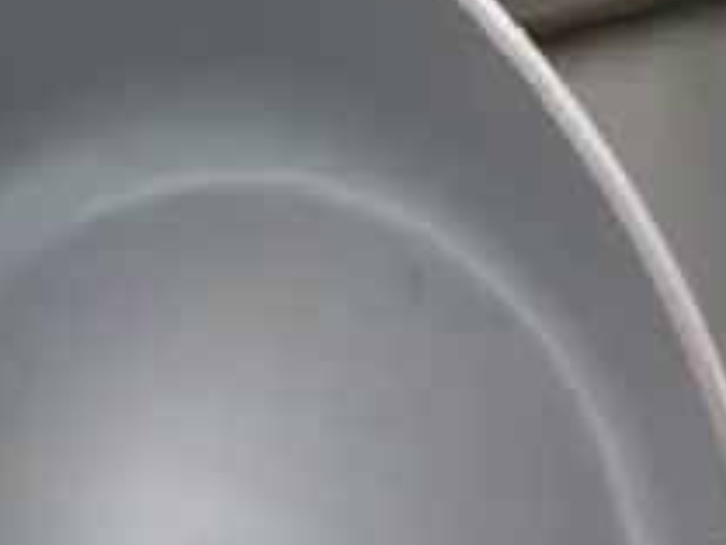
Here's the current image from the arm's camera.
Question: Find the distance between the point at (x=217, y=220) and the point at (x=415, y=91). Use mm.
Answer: ~41 mm

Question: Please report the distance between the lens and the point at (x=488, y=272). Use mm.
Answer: ~146 mm

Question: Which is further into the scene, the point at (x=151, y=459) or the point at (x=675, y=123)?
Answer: the point at (x=675, y=123)

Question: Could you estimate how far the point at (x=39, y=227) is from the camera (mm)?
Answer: ~173 mm

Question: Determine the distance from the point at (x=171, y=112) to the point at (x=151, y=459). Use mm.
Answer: ~48 mm

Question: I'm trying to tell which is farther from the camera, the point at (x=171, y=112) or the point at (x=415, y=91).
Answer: the point at (x=171, y=112)

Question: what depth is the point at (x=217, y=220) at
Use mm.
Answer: ~163 mm

